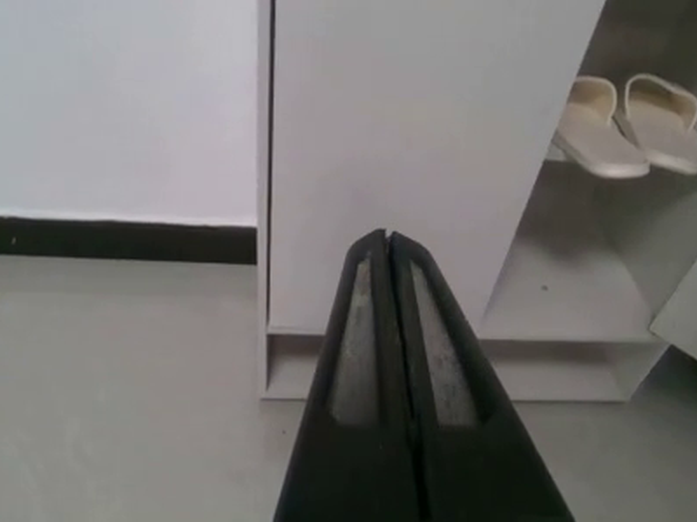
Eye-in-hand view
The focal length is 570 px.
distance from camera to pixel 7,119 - 80cm
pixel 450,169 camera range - 57cm
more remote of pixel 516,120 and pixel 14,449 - pixel 14,449
